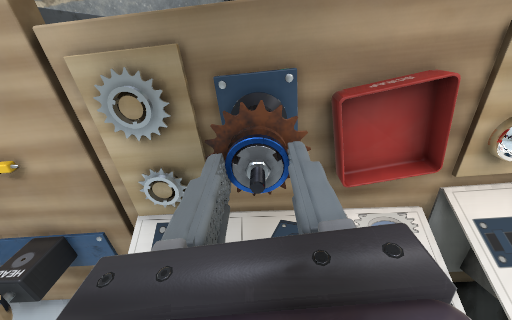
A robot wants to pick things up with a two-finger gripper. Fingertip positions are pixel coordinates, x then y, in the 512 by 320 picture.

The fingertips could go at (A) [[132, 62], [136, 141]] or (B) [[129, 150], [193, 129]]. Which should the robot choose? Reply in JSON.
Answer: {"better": "A", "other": "slips"}

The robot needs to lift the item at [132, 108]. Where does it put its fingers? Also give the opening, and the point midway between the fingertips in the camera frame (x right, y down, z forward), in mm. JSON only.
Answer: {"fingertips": [[105, 65], [160, 138]], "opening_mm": 90, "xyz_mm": [-134, -61, 245]}

